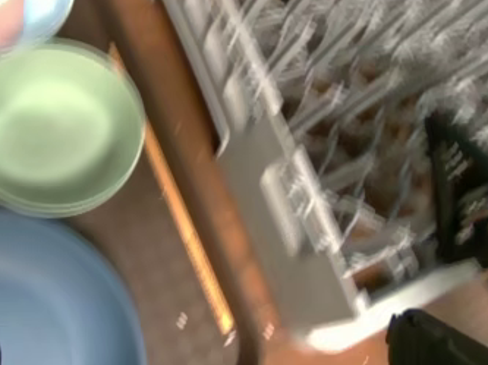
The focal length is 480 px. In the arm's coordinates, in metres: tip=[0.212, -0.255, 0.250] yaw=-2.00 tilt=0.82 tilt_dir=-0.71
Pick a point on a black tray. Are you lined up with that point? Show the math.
Black tray: at (198, 336)
Spot straight below the gripper: (80, 331)
Gap right in the image ≈ 0.086 m
Gap up in the image ≈ -0.003 m
Image right, in the arm's axes = (cos(yaw), sin(yaw)) = (cos(-2.00), sin(-2.00)) = (-0.416, -0.909)
Image up, in the arm's axes = (-sin(yaw), cos(yaw)) = (0.909, -0.416)
Move = gap right × image right + gap up × image up = 0.086 × (-0.416, -0.909) + (-0.003) × (0.909, -0.416) = (-0.039, -0.077) m
Target = tip + move = (0.212, -0.255) + (-0.039, -0.077) = (0.173, -0.332) m
Length of the move = √((-0.039)² + (-0.077)²) = 0.086 m
Lined up (within 0.02 m)? 0.086 ≥ 0.02, so no
